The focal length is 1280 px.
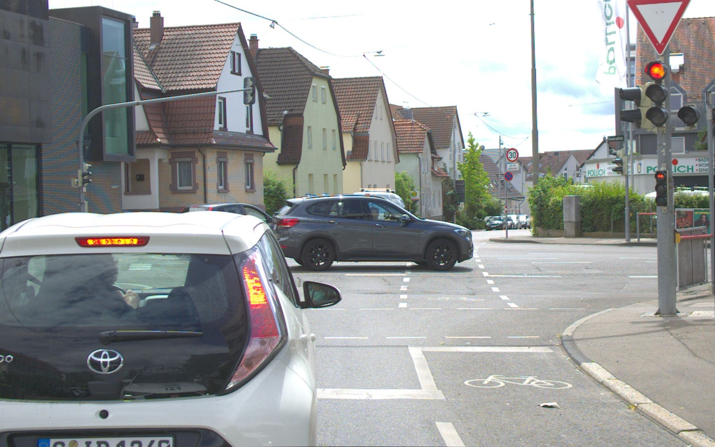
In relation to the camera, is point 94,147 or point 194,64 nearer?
point 94,147

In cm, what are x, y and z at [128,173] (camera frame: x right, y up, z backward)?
(-958, 193, -5387)

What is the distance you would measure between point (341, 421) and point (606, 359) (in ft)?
13.5

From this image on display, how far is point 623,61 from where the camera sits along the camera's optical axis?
5370 cm

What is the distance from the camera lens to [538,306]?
63.5ft

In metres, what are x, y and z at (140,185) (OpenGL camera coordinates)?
(-10.59, 1.63, -63.00)

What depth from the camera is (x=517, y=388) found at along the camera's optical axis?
1073 centimetres

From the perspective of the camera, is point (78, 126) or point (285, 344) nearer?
point (285, 344)

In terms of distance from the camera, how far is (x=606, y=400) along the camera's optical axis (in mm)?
10189

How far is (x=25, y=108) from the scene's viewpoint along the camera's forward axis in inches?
1773

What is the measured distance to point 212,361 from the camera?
4851 mm

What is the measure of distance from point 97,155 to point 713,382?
3952 cm

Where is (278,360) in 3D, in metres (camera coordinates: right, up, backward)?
(-0.30, -0.55, -4.97)

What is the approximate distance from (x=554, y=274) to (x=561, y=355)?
46.4 ft

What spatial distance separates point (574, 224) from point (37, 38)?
21471 millimetres

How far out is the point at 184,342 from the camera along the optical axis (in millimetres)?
4866

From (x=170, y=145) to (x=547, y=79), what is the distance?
58.8ft

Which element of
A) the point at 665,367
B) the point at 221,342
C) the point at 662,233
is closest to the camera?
the point at 221,342

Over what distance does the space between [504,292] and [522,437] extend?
44.8 ft

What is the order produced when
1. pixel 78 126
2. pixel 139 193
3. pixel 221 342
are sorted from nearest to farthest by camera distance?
pixel 221 342 → pixel 78 126 → pixel 139 193

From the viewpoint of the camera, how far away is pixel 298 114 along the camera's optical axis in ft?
248

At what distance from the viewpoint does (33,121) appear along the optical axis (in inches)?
1796

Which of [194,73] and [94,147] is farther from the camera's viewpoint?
[194,73]
